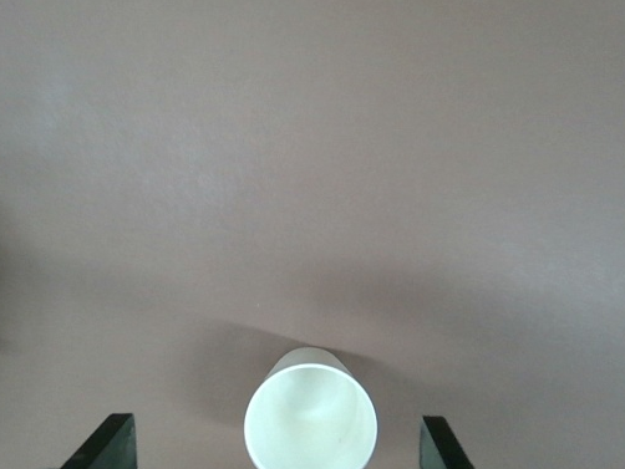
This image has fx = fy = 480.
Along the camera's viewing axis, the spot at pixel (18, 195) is 34.4 centimeters out.
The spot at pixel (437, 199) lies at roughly 35.4 centimeters from the camera.
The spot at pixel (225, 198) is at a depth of 34.9 centimeters.
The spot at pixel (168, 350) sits 35.1 centimeters from the camera.
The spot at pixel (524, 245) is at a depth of 35.7 centimeters.
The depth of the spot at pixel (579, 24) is 35.4 centimeters.
